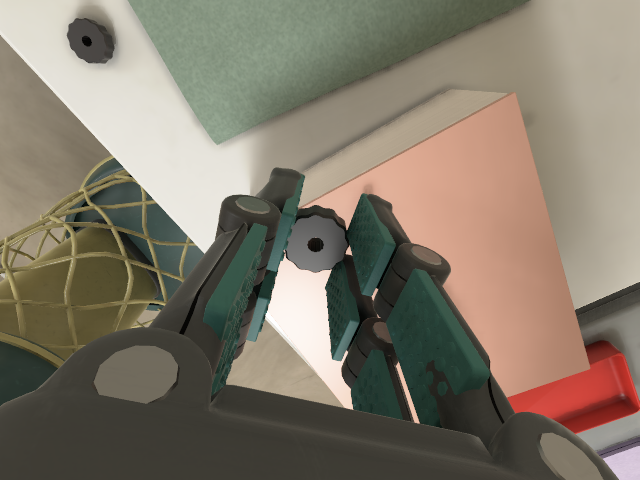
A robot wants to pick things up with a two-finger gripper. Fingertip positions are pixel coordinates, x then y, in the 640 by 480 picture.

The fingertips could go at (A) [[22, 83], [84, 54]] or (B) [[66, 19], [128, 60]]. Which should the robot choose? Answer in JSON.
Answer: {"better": "B", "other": "finger_hits_object"}

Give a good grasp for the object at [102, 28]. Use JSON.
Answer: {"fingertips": [[91, 2], [102, 80]]}

